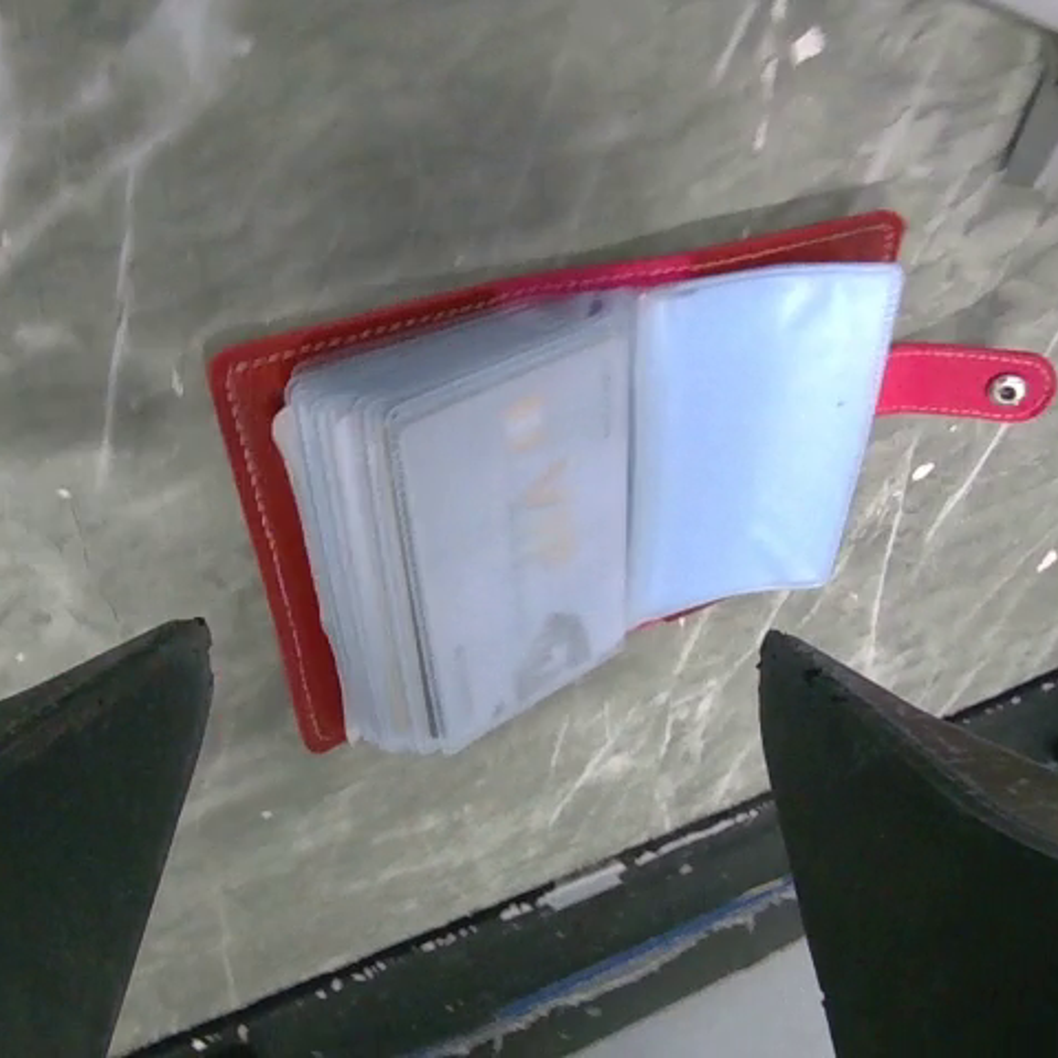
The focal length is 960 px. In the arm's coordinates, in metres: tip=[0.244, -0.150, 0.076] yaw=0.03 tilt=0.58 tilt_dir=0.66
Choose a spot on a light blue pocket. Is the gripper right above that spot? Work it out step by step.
Light blue pocket: pixel (765, 340)
Spot straight below the gripper: (387, 525)
Gap right in the picture: about 0.090 m
Gap up in the picture: about 0.021 m
Picture right, in the arm's axes = (cos(yaw), sin(yaw)) = (cos(0.03), sin(0.03)) = (1.000, 0.030)
Picture up, in the arm's axes = (-sin(yaw), cos(yaw)) = (-0.030, 1.000)
Move = gap right * picture right + gap up * picture up = 0.090 * (1.000, 0.030) + 0.021 * (-0.030, 1.000) = (0.089, 0.024) m
Target = tip + move = (0.244, -0.150) + (0.089, 0.024) = (0.333, -0.126) m
Distance to move = sqrt(0.089^2 + 0.024^2) = 0.092 m
Lined up (within 0.02 m)? 0.092 >= 0.02, so no
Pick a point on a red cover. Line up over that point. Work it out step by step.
Red cover: pixel (940, 375)
Spot straight below the gripper: (387, 525)
Gap right in the picture: about 0.163 m
Gap up in the picture: about -0.004 m
Picture right, in the arm's axes = (cos(yaw), sin(yaw)) = (cos(0.03), sin(0.03)) = (1.000, 0.030)
Picture up, in the arm's axes = (-sin(yaw), cos(yaw)) = (-0.030, 1.000)
Move = gap right * picture right + gap up * picture up = 0.163 * (1.000, 0.030) + (-0.004) * (-0.030, 1.000) = (0.163, 0.001) m
Target = tip + move = (0.244, -0.150) + (0.163, 0.001) = (0.407, -0.149) m
Distance to move = sqrt(0.163^2 + 0.001^2) = 0.163 m
Lined up before the move (within 0.02 m)? 0.163 >= 0.02, so no
